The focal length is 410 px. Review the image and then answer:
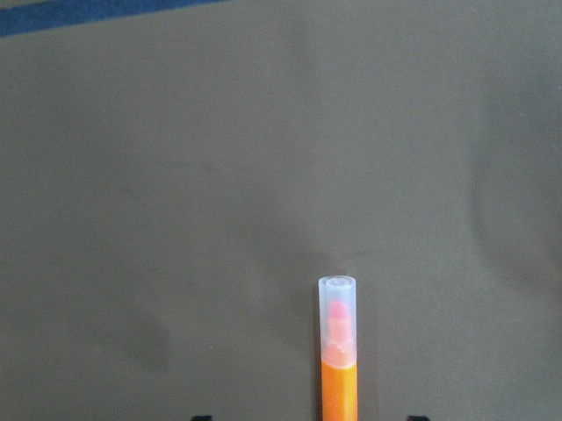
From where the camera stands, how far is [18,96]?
16.1cm

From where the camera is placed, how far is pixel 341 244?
0.581 feet

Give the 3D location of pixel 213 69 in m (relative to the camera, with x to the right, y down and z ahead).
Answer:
(-0.027, -0.057, 0.162)

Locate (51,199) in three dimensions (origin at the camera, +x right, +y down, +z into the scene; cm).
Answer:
(-9.5, -0.6, 16.8)

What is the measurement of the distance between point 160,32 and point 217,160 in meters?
0.054

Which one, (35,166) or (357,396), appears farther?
(357,396)

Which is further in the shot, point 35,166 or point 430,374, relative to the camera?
point 430,374

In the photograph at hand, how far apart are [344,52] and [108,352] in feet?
0.533

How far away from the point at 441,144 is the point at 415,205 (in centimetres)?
2.8

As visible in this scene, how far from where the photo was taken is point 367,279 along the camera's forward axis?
0.591 feet

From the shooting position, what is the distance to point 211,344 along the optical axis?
18.2 cm

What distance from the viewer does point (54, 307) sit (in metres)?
0.175

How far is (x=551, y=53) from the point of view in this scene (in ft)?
0.550

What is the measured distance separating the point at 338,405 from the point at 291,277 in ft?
0.195

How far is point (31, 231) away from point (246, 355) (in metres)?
0.106

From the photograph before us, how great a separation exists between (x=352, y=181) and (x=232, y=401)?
0.371 ft

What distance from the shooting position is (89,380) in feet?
0.596

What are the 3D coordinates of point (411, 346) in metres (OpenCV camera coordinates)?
(0.059, 0.061, 0.186)

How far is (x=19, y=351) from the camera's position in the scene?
17.8cm

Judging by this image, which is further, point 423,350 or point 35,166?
point 423,350

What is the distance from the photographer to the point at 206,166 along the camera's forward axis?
16.9 centimetres
